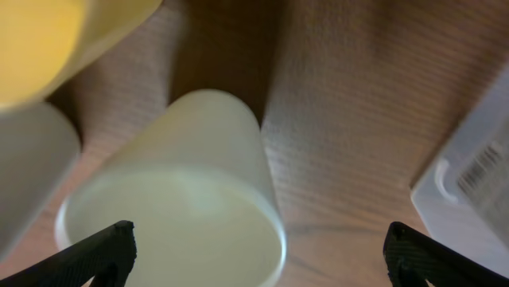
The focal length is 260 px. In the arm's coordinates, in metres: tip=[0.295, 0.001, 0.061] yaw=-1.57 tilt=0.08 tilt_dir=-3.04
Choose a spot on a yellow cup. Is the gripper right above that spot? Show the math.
Yellow cup: at (57, 32)
Spot straight below the gripper: (259, 139)
Offset right in the image ≈ -0.044 m
Offset up in the image ≈ 0.070 m
Image right, in the arm's axes = (cos(yaw), sin(yaw)) = (cos(-1.57), sin(-1.57)) = (0.001, -1.000)
Image up, in the arm's axes = (-sin(yaw), cos(yaw)) = (1.000, 0.001)
Move = offset right × image right + offset up × image up = -0.044 × (0.001, -1.000) + 0.070 × (1.000, 0.001) = (0.070, 0.044) m
Target = tip + move = (0.295, 0.001) + (0.070, 0.044) = (0.365, 0.045) m
Distance to move = √(0.070² + 0.044²) = 0.083 m
Lined up (within 0.02 m)? 0.083 ≥ 0.02, so no
